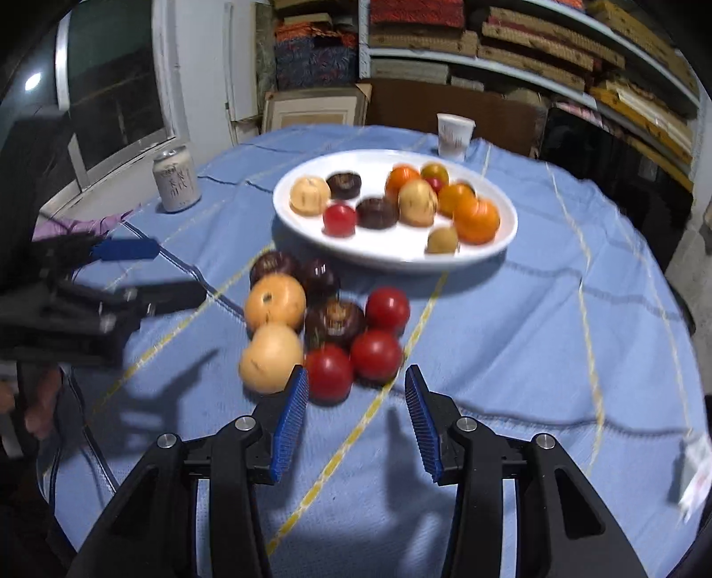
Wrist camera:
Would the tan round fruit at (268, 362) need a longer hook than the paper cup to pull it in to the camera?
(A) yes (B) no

B

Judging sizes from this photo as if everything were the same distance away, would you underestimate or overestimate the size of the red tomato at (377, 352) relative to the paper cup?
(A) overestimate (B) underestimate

A

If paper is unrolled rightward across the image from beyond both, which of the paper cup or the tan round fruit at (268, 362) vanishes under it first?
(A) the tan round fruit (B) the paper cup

A

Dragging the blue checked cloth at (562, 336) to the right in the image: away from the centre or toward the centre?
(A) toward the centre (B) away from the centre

B

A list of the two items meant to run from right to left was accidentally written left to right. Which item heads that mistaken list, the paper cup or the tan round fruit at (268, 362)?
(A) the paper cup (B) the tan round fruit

B

